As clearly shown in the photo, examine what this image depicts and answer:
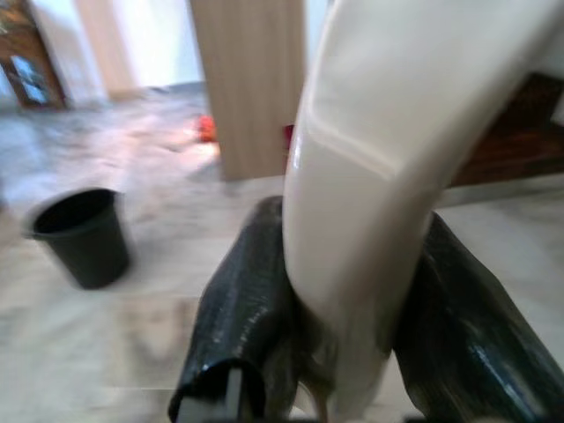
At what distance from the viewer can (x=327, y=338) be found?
0.062 meters

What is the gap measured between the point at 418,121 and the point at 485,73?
0.013 meters

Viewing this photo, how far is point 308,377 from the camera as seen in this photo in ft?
0.222

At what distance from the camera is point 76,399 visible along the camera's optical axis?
2.831ft

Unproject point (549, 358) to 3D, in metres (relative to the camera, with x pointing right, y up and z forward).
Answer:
(0.053, -0.029, 0.070)

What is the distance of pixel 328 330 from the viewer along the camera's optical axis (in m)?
0.062

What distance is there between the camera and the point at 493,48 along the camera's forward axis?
60mm

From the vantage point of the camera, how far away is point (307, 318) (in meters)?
0.061

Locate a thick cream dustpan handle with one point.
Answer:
(389, 158)

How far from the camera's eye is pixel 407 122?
70mm

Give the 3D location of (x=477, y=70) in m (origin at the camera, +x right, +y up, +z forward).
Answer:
(0.034, 0.024, 0.061)

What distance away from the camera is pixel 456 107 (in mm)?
64
